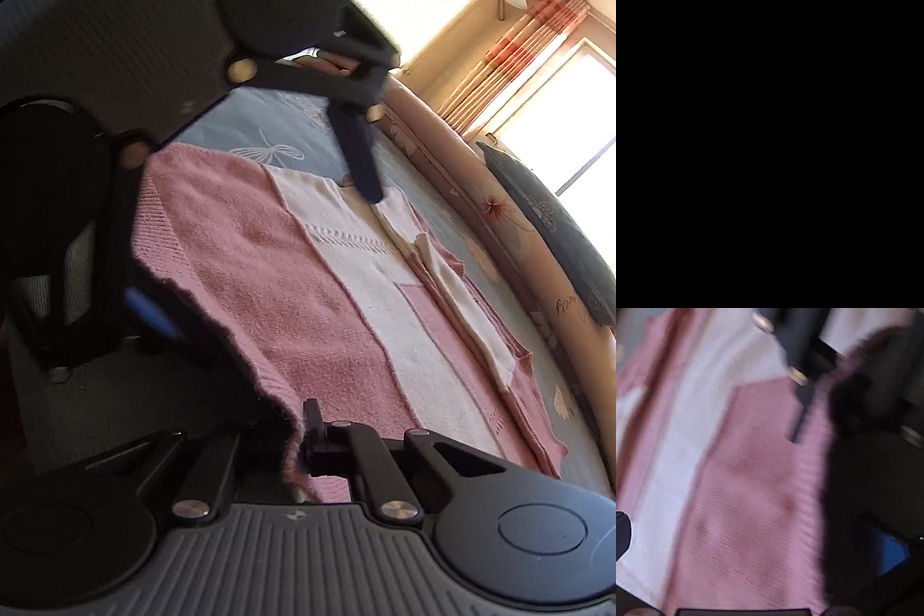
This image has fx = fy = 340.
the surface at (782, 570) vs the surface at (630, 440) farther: surface at (630, 440)
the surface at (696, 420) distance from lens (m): 0.302
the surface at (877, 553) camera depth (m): 0.119
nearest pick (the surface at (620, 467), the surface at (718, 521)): surface at (718, 521)
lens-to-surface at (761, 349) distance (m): 0.270
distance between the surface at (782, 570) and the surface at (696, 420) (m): 0.173
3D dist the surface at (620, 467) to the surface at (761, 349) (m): 0.233
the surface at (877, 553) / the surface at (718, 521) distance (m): 0.132
